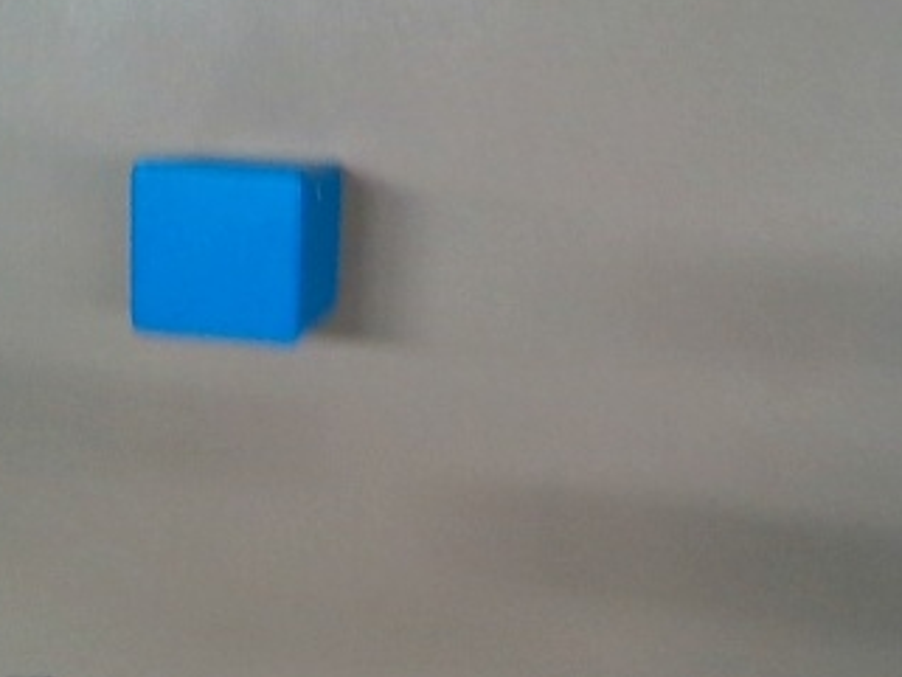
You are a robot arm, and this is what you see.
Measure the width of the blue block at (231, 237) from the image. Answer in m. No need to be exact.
0.06 m, roughly.
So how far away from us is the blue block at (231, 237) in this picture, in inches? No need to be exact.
The depth is 12 in.
